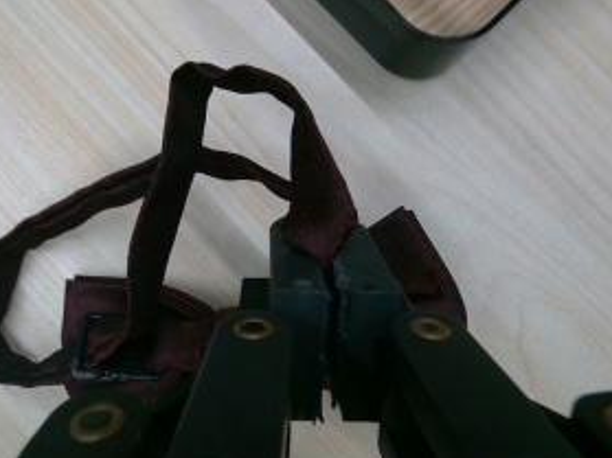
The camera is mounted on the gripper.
**Question:** What is the distance between the camera and the small black metal clasp at pixel [104, 360], in centimetres?
**Answer:** Approx. 13.7 cm

**Question:** please estimate depth for the surface at [536, 121]
I need it in centimetres.
**Answer:** Approx. 17.4 cm

**Question:** what is distance of the surface at [18, 82] to the camera
I need it in centimetres.
**Answer:** Approx. 16.1 cm

**Question:** How far is the surface at [472, 121] from where the picture was taken, in centimetres?
**Answer:** Approx. 17.2 cm

